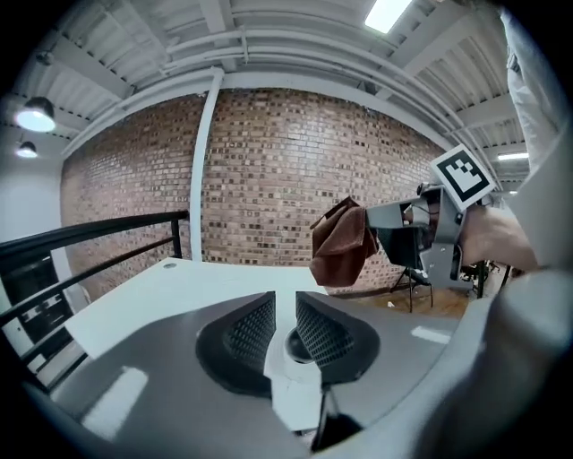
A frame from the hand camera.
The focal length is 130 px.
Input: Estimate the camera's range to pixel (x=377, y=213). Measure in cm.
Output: 15.3 cm.
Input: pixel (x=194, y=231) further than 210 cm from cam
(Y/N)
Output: N.
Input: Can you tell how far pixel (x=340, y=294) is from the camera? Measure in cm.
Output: 144.6 cm.
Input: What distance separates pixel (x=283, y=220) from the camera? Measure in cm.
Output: 128.1 cm.
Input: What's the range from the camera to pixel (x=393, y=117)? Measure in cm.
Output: 117.0 cm.
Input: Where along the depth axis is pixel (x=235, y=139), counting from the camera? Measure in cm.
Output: 112.8 cm.
